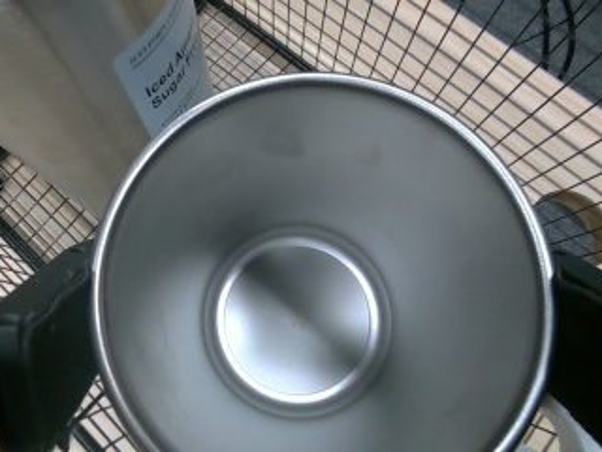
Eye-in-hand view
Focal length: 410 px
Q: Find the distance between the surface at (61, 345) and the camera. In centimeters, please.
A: 6.2
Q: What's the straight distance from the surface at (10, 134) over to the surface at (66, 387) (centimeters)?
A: 9.1
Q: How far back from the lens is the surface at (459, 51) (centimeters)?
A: 28.6
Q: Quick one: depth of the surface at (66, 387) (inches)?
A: 2.5
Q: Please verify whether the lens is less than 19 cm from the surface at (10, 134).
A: Yes.
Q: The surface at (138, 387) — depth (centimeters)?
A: 7.5
